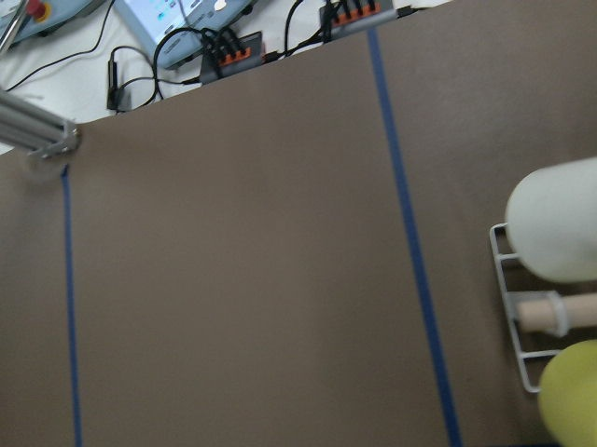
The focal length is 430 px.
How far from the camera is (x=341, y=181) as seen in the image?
1.370 ft

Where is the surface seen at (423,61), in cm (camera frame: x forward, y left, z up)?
(40.9, -11.7, 15.2)

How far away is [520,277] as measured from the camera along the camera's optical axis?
35.0 cm

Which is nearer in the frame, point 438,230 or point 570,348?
point 570,348

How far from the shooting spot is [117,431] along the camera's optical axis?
1.497 ft

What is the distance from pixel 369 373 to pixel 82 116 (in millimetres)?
596

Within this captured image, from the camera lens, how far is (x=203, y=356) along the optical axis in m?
0.437

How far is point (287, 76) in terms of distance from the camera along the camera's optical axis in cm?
45.6

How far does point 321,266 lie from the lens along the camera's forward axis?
1.346 feet

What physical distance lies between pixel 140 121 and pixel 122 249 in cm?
15.3

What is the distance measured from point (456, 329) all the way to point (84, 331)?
0.401m

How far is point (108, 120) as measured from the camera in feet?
1.733

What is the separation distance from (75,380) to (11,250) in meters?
0.197

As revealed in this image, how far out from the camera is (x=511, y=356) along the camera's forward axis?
34.5cm

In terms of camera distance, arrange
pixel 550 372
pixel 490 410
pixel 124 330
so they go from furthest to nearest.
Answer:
pixel 124 330, pixel 490 410, pixel 550 372

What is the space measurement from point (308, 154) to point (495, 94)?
179mm

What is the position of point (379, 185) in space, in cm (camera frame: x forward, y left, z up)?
(40.4, -7.5, 3.4)

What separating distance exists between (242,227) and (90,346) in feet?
0.739

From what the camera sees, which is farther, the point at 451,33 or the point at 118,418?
the point at 118,418

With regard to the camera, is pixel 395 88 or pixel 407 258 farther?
pixel 395 88

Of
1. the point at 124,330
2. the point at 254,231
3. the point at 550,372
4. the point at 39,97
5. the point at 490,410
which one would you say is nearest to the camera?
the point at 550,372

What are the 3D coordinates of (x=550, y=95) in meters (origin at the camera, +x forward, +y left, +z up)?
(0.367, -0.214, 0.108)

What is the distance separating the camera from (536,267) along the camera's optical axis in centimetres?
26.1
